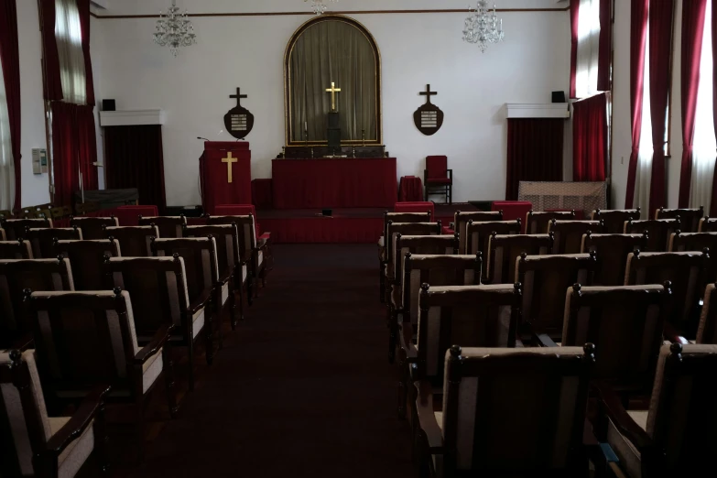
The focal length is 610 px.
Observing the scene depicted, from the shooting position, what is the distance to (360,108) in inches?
514

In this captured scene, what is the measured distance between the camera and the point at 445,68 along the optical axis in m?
12.9

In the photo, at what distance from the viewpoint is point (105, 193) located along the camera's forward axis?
1163 cm

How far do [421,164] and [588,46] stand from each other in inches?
157

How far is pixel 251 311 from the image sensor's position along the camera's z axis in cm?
575

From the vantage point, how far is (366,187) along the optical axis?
39.3ft

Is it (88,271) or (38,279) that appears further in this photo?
(88,271)

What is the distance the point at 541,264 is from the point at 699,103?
6.26 meters

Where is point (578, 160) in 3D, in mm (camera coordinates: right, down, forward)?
(4460, -1589, 12375)

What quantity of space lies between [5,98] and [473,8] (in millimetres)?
8848

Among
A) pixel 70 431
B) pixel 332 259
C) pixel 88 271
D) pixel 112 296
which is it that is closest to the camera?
pixel 70 431

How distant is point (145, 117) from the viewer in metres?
12.9

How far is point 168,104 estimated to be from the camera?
13125 millimetres

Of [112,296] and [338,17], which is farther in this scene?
[338,17]

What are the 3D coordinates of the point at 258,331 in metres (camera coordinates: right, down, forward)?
(-0.84, 0.77, 5.12)

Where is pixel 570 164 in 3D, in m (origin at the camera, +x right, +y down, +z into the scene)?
(4.60, -1.62, 13.20)

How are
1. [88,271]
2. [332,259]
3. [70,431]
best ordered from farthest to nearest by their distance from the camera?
1. [332,259]
2. [88,271]
3. [70,431]

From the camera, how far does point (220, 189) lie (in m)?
9.84

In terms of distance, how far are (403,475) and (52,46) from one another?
34.2 ft

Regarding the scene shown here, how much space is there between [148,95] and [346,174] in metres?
4.79

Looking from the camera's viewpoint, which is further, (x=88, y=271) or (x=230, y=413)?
(x=88, y=271)

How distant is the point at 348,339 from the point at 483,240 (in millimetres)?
1459

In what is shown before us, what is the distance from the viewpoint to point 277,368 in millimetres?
4211
